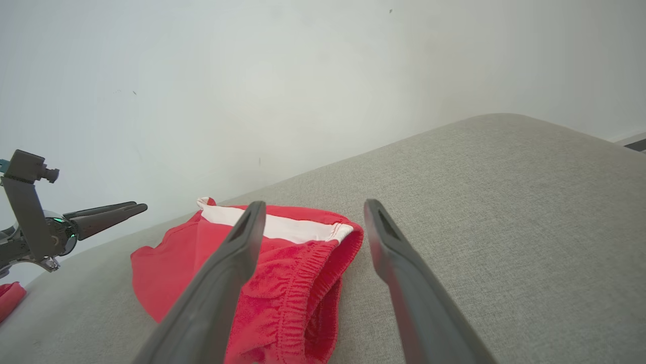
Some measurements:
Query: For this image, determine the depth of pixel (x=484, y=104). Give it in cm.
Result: 57 centimetres.
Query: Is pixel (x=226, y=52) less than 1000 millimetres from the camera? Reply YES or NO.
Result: YES.
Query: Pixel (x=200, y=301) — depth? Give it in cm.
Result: 6 centimetres.
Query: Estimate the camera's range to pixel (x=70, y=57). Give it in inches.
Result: 20 inches.
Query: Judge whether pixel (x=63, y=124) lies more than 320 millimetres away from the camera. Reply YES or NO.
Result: YES.
